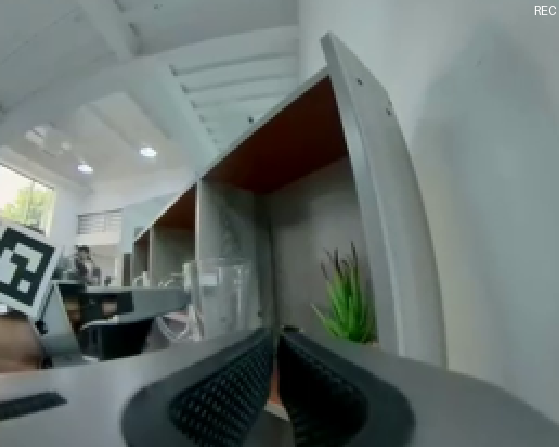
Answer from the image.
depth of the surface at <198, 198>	0.34 meters
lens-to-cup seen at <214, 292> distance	0.24 meters
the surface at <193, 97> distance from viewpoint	2.08 meters
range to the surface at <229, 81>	1.95 meters
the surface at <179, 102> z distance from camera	1.96 meters
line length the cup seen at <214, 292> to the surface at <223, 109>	2.47 meters
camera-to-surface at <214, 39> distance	1.34 meters
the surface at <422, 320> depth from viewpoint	0.15 meters
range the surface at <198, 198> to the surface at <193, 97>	2.24 meters
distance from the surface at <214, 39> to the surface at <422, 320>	1.88 meters
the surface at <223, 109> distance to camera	2.30 meters
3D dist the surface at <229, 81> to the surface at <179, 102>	0.51 meters
